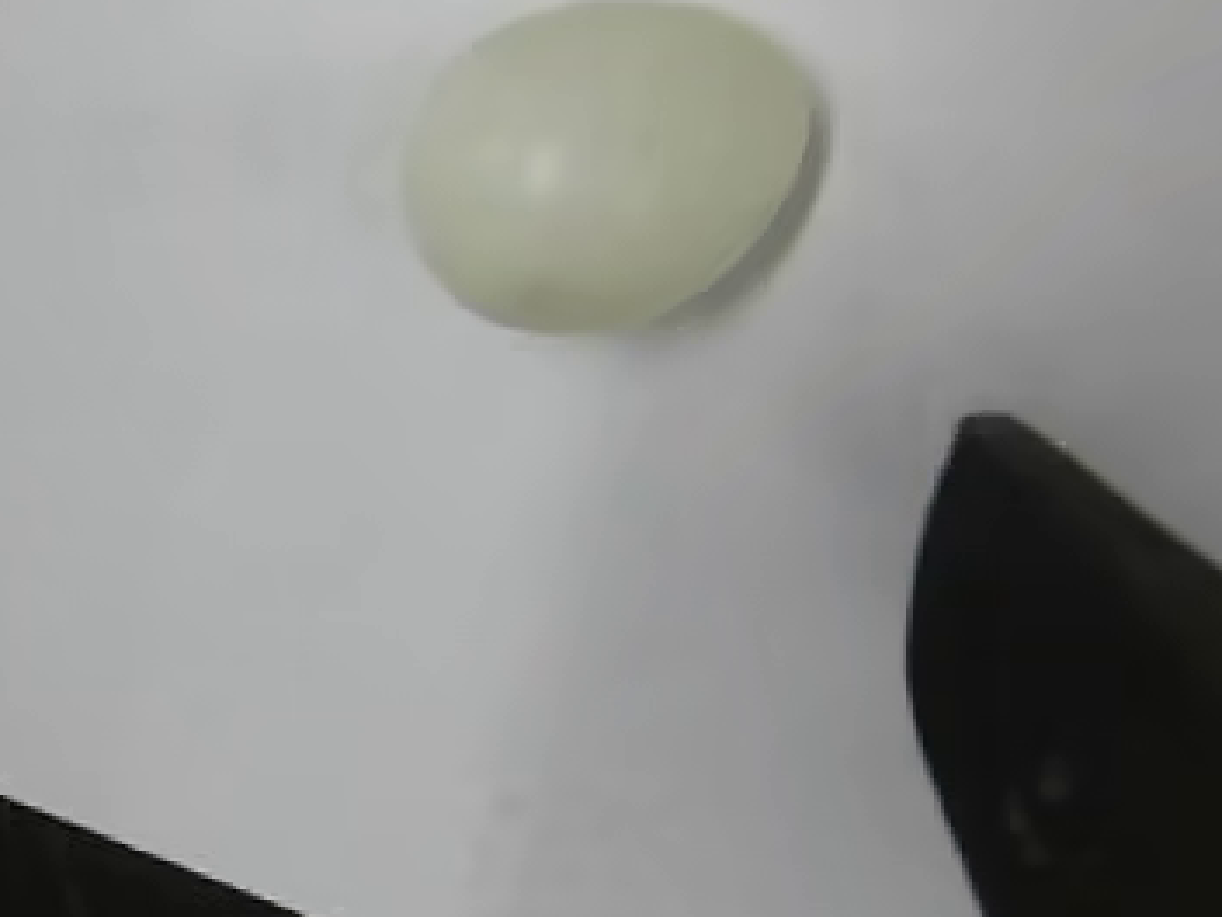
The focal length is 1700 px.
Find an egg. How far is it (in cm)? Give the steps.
Location: (602, 164)
Endpoints: (400, 168), (821, 168)
Apparent span = 821 − 400 = 421 px
Physical span ≈ 6.0 cm
Distance from the camera = focal length × physical span ÷ apparent span = 1700 × 6.0 ÷ 421 = 24.2 cm
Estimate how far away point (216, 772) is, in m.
0.290
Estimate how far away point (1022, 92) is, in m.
0.230
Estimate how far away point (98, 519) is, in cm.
29.0
